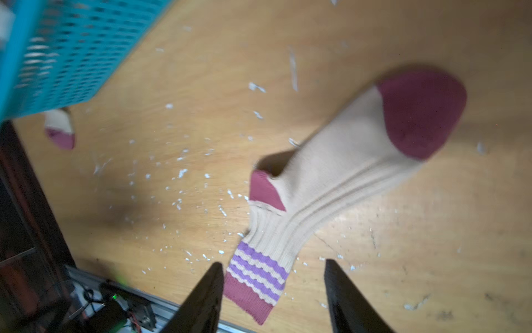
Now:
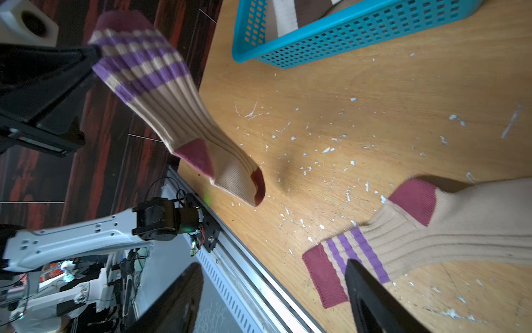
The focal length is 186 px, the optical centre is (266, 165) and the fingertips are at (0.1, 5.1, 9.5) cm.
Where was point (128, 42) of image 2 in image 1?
out of view
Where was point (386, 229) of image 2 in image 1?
[262, 229]
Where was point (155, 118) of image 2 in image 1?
out of view
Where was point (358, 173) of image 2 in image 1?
[217, 184]
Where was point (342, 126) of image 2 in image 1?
[178, 141]
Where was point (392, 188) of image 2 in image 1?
[248, 185]
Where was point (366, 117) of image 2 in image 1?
[190, 121]
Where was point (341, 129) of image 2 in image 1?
[179, 144]
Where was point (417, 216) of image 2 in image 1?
[275, 204]
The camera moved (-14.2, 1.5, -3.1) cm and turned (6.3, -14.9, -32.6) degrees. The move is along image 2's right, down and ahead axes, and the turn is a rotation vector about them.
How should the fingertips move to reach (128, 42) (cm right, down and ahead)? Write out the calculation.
Match in image 1: out of view, so can't triangulate
Depth by eye ≈ 16.6 cm
Right of the camera ≈ -12.4 cm
Down from the camera ≈ -10.3 cm
Offset = (right, down, depth) − fingertips = (-12.4, -10.3, 16.6) − (0.1, 5.1, 9.5) = (-12.5, -15.4, 7.1) cm
Would the fingertips close on that exact spot? no
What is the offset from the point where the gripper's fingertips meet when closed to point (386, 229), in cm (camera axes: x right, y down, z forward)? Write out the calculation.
Match in image 1: (262, 229)
Lens distortion: small
Corrected for the turn = (262, 229) rotated by (-6.3, 14.9, 32.6) degrees = (267, 253)
Shift in x = 267 − 386 = -119 px
Pixels from centre = 267 − 266 = 1 px
Depth = (focal length × move right − pixels from centre × move ahead) / shift = (186 × (-14.2) − 1 × (-3.1)) / (-119) = (-2641.2 − (-3.1)) / (-119) = -2638.1 / (-119) = 22.2 cm
Right of the camera ≈ 14.2 cm
Down from the camera ≈ 7.1 cm
Offset = (right, down, depth) − fingertips = (14.2, 7.1, 22.2) − (0.1, 5.1, 9.5) = (14.1, 2.0, 12.7) cm
Would the fingertips close on that exact spot? no
